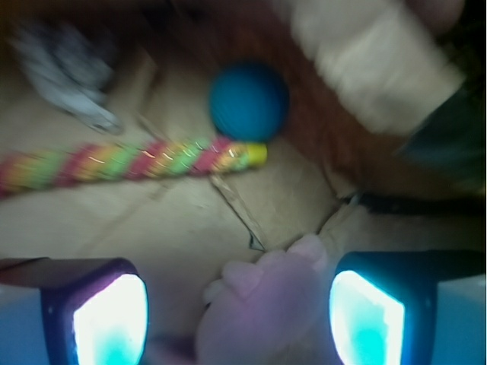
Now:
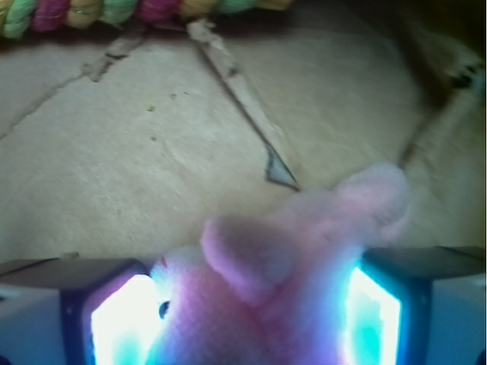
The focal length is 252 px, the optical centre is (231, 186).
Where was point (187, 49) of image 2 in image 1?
[207, 183]
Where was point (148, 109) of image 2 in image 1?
[188, 217]
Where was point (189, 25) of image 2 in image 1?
[211, 176]
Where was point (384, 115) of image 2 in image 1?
[307, 212]
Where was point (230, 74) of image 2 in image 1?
[232, 200]
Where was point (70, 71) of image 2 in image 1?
[142, 197]
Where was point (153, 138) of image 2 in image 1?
[191, 234]
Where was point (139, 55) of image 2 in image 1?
[181, 187]
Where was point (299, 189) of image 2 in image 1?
[266, 255]
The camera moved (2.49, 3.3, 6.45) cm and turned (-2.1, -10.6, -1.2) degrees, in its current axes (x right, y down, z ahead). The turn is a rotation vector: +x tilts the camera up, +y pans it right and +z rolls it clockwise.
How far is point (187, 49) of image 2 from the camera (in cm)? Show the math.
Same point in image 1: (207, 183)
Lens distortion: small
Corrected for the turn = (207, 183) rotated by (2.1, 10.6, 1.2) degrees = (254, 174)
Parallax in y = 174 - 49 = 125 px
Pixels from centre = 174 - 186 = -12 px
Depth = (focal length * move down - pixels from centre * move ahead) / parallax = (252 * 3.3 - (-12) * 6.45) / 125 = (831.6 - (-77.4)) / 125 = 909 / 125 = 7.3 cm
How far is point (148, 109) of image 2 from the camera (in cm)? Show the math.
Same point in image 1: (188, 217)
Lens distortion: small
Corrected for the turn = (188, 217) rotated by (2.1, 10.6, 1.2) degrees = (235, 207)
Parallax in y = 207 - 109 = 98 px
Pixels from centre = 207 - 186 = 21 px
Depth = (focal length * move down - pixels from centre * move ahead) / parallax = (252 * 3.3 - 21 * 6.45) / 98 = (831.6 - 135.45) / 98 = 696.15 / 98 = 7.1 cm
